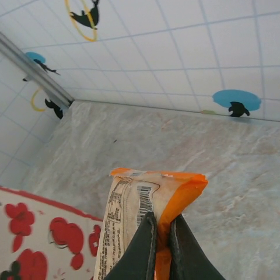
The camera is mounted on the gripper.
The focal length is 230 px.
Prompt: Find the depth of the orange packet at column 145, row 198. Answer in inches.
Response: About 4.0 in

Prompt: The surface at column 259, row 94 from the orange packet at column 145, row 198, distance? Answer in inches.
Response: About 13.6 in

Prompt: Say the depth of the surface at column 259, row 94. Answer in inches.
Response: About 14.4 in

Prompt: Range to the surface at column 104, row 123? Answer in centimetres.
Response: About 61.1 cm

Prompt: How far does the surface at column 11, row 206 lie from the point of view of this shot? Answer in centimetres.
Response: About 26.2 cm

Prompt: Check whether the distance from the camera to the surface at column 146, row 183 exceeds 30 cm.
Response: No

